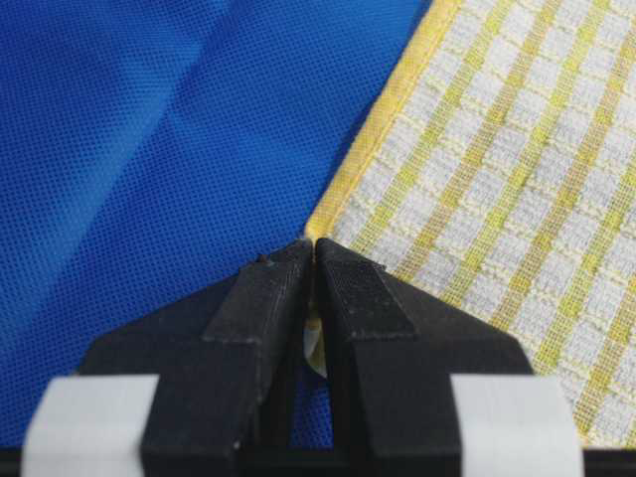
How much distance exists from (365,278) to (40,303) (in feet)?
0.287

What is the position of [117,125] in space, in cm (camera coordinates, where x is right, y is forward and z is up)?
(-5.1, 16.9, 2.9)

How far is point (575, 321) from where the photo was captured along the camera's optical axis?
0.544 feet

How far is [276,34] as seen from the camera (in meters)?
0.174

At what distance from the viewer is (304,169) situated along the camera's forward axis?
167 millimetres

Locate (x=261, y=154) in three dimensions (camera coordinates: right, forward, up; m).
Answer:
(-0.012, 0.166, 0.021)

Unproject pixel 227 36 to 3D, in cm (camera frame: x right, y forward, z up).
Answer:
(-2.2, 17.5, 5.5)

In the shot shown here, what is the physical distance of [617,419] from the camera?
161 millimetres

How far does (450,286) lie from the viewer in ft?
0.551

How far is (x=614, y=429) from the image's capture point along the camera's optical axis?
0.160 metres

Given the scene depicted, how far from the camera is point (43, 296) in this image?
0.156 m

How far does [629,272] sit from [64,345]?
0.148 meters

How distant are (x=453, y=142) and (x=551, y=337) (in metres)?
0.059

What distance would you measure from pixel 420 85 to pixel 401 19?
2.0cm

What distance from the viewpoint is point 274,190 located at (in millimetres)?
163

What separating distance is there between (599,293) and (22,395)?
0.489 ft

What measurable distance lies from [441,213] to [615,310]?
52 mm

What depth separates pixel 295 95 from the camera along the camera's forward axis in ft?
0.559
